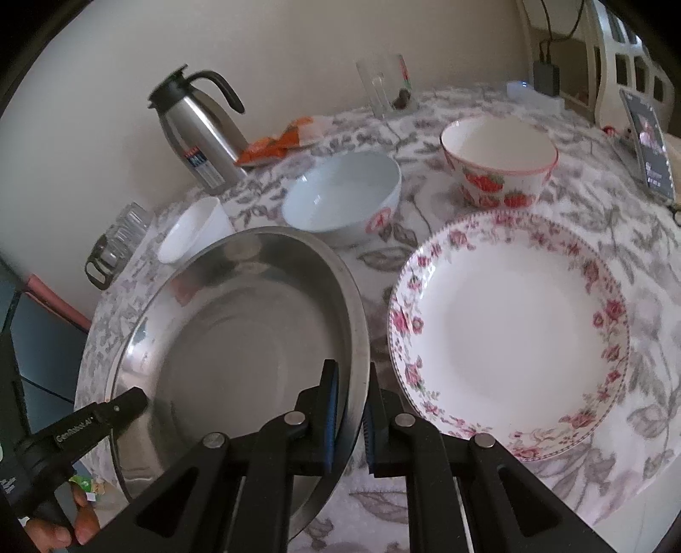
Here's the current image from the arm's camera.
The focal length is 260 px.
| the point at (314, 223) camera range (millimeters) | 252 |
| distance from camera to the point at (148, 321) (millimeters) | 201 |
| the point at (248, 195) distance from the point at (324, 75) (millimeters) | 329 |
| the point at (351, 248) depth value (millimeters) | 249 |
| which farther the point at (348, 231) or the point at (324, 75) | point at (324, 75) |
| the point at (445, 207) depth value (millimeters) | 233 |
| measured depth of the point at (248, 195) (millimeters) | 393 |
